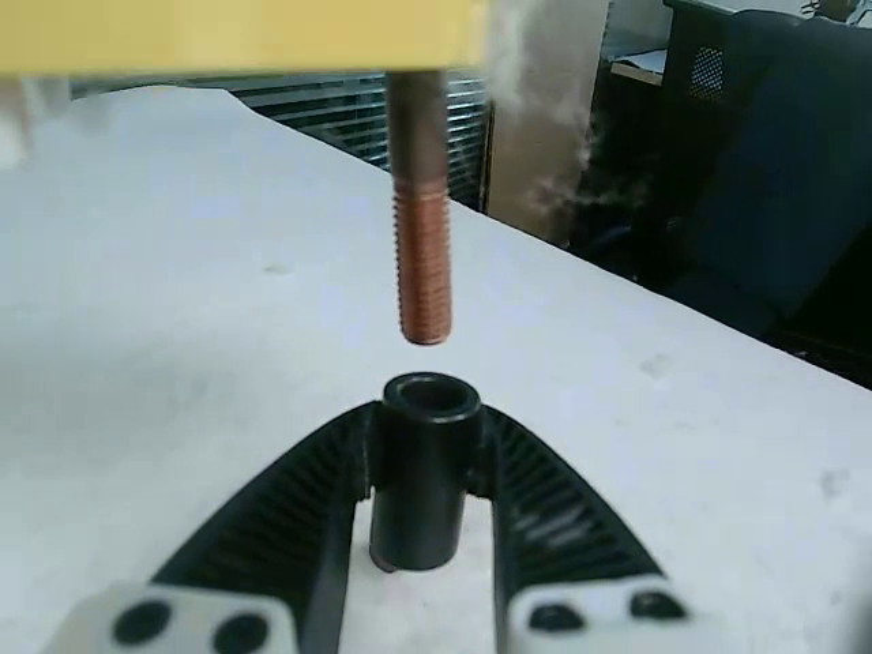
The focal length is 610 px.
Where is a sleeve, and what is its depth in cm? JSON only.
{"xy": [425, 470], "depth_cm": 12.1}
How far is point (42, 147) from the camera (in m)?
0.503
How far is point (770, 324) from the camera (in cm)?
45.9
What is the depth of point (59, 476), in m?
0.251
